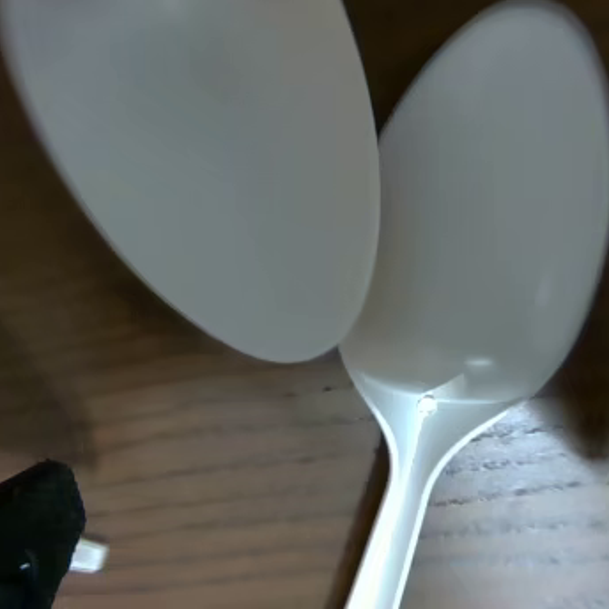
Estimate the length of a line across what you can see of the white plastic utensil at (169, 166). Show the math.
Real size ≈ 3.6 cm
Edge pixels: (57, 166), (377, 166)
Apparent size = 377 − 57 = 320 px
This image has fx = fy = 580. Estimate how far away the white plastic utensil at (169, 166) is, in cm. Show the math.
Distance = focal length × real size ÷ apparent size = 580 × 3.6 ÷ 320 = 6.5 cm
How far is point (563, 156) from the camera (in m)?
0.076
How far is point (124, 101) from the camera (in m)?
0.061
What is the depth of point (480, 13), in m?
0.069
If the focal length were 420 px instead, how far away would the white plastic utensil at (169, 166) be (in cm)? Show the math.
Distance = focal length × real size ÷ apparent size = 420 × 3.6 ÷ 320 = 4.7 cm
